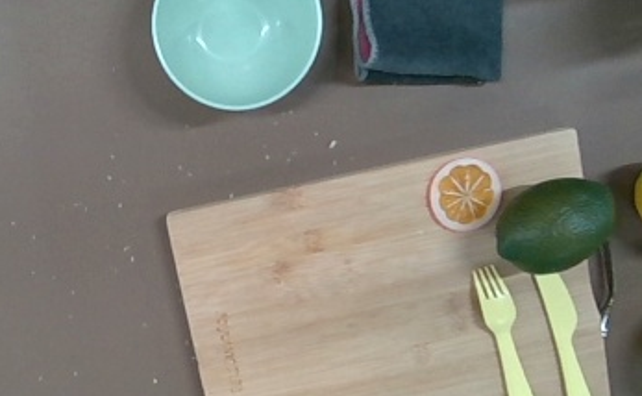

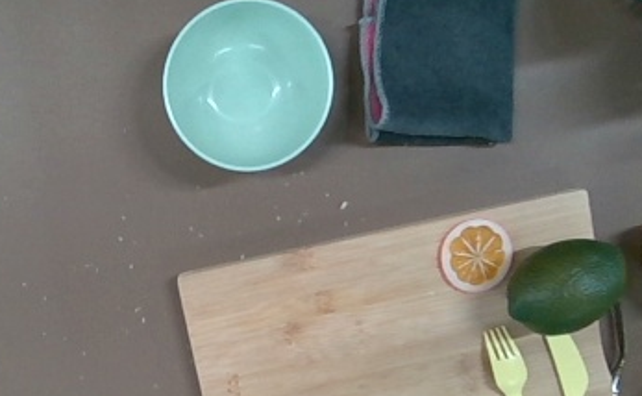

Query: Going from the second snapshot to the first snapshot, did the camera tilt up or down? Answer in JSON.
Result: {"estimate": "down"}
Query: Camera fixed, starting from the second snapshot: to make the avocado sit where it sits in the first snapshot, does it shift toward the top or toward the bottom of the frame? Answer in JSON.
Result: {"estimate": "toward the top"}
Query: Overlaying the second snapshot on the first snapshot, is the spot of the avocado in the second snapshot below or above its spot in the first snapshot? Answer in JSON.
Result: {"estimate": "below"}
